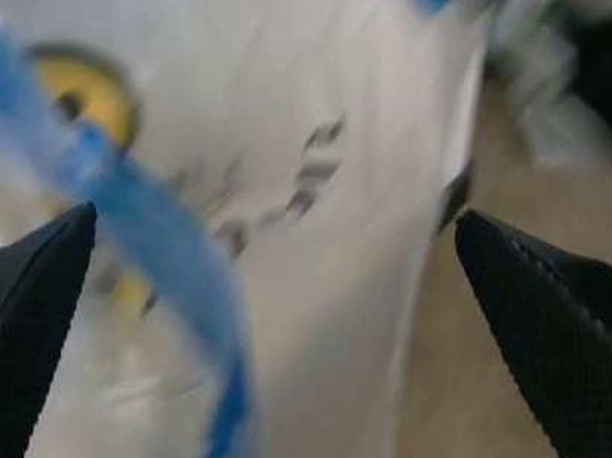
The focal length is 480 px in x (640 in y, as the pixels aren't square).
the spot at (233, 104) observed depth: 333 millimetres
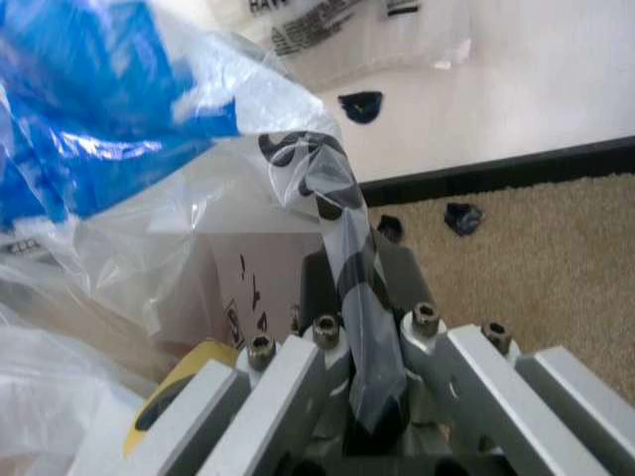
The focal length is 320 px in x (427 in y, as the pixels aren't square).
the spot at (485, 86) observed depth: 419 millimetres
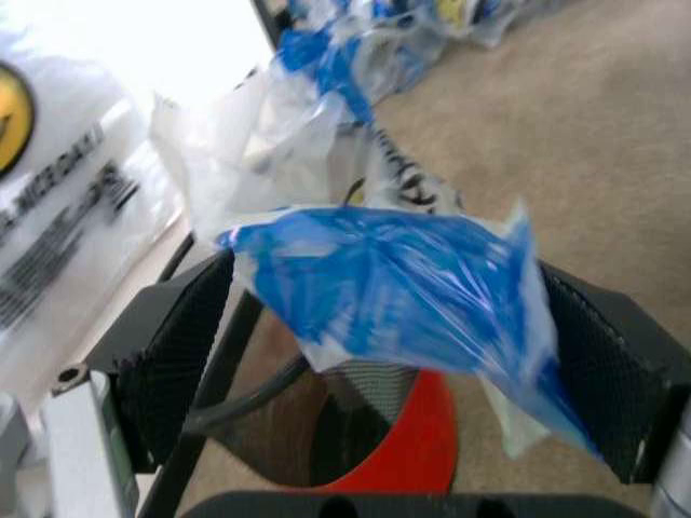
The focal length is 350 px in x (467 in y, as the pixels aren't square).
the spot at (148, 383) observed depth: 75 millimetres
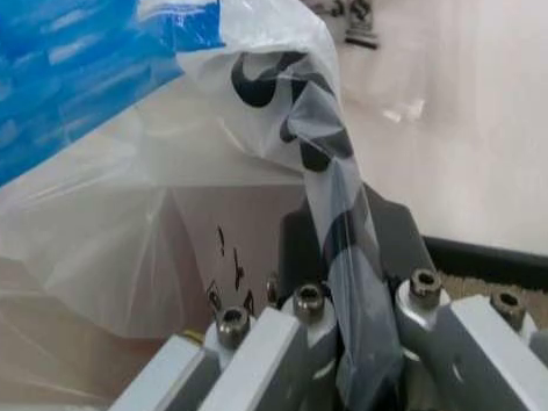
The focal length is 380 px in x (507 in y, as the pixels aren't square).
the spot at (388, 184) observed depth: 493 millimetres
